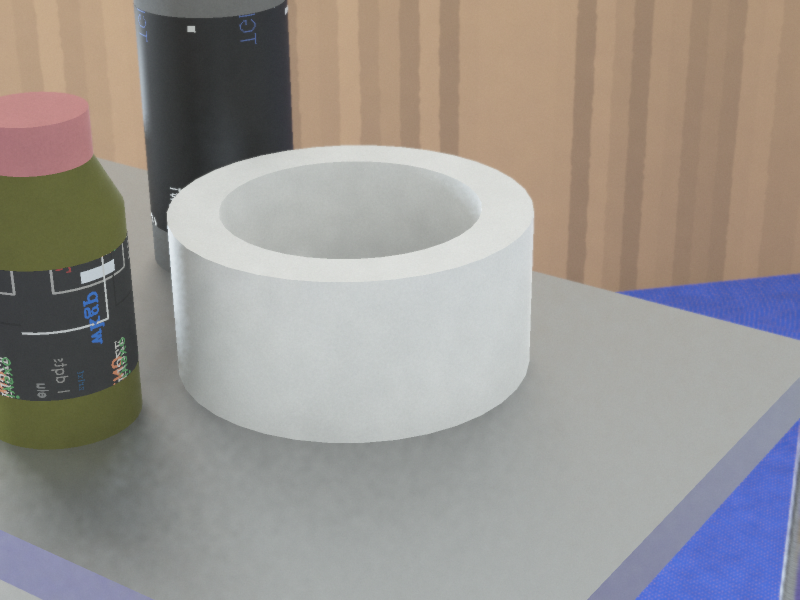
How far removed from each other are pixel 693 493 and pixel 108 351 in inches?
6.25

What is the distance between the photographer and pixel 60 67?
11.670 feet

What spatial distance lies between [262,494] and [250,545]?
2.3cm

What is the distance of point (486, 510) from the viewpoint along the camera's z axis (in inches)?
15.21

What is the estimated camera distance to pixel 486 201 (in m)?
0.447

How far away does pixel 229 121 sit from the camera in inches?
19.33

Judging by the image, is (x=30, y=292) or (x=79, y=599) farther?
(x=30, y=292)

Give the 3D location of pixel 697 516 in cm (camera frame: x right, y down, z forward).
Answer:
(7.8, 5.7, 40.3)

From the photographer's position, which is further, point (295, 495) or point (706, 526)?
point (706, 526)

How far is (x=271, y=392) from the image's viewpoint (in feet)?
1.362

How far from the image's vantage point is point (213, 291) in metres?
0.413

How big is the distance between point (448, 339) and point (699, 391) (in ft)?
0.264

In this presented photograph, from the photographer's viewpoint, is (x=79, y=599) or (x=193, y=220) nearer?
(x=79, y=599)

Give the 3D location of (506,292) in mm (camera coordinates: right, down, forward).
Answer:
(29, -2, 423)

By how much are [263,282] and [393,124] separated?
341.6 cm

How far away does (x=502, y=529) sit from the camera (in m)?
0.379

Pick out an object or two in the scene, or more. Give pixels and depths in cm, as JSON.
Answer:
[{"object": "bottle", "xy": [62, 281], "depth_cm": 39.6}]

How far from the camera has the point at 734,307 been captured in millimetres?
4033
